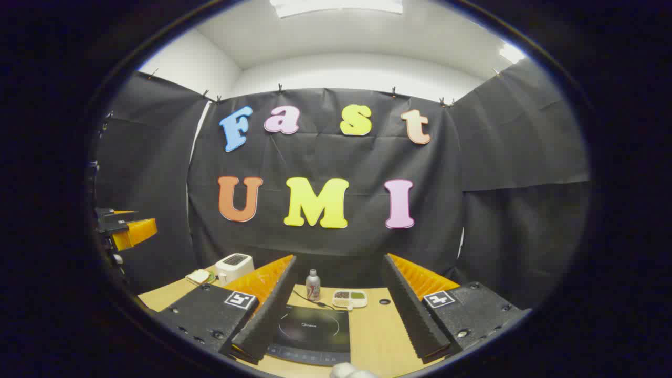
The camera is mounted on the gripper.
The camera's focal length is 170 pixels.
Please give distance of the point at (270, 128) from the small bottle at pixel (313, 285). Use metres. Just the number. 1.110
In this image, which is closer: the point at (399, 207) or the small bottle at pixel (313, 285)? small bottle at pixel (313, 285)
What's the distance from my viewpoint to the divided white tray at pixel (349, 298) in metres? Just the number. 0.648
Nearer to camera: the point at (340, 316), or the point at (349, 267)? point at (340, 316)
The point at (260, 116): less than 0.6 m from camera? no
